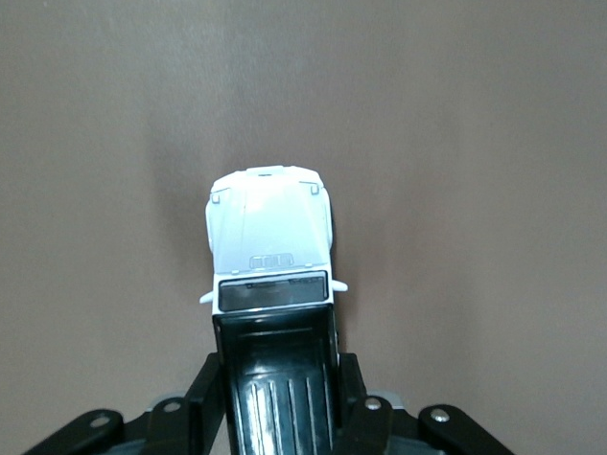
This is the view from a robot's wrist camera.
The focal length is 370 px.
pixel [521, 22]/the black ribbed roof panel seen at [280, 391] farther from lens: pixel [521, 22]
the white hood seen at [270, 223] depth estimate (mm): 151
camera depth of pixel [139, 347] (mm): 178
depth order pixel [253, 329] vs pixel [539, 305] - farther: pixel [539, 305]
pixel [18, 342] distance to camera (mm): 174
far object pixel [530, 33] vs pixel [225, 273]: pixel [530, 33]
